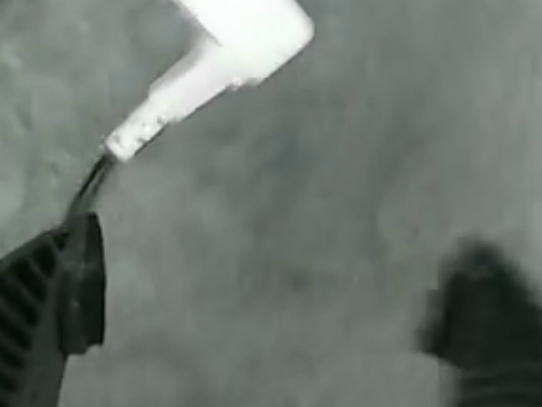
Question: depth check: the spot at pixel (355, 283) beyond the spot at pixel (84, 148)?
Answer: Yes.

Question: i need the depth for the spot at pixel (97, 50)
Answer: 218 mm or so.

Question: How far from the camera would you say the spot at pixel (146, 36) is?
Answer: I'd estimate 223 mm.

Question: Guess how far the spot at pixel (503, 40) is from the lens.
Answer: 272 mm, roughly.

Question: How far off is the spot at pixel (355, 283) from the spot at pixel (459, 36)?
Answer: Looks like 80 mm.

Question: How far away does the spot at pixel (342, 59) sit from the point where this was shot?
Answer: Its depth is about 249 mm.

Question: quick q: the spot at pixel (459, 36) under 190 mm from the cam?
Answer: No.

